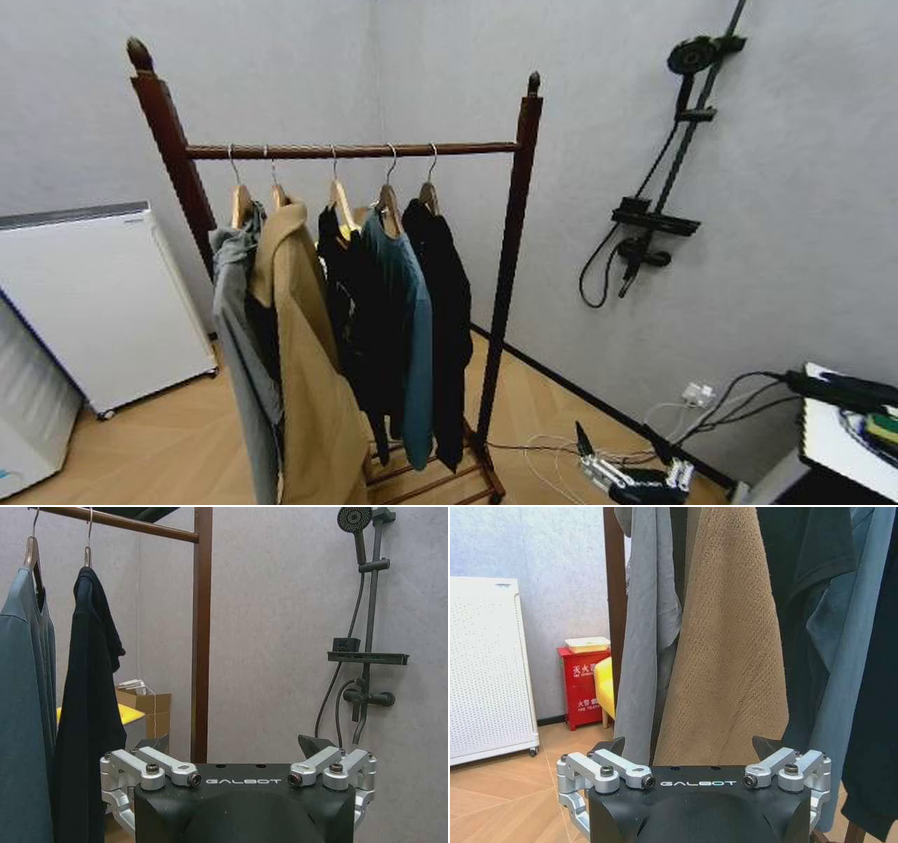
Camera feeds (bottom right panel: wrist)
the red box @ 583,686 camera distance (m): 1.94
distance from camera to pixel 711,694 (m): 0.34
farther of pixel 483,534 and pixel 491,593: pixel 483,534
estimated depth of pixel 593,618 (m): 2.08
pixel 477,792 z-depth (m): 1.34
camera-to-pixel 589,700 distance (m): 1.99
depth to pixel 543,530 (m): 1.77
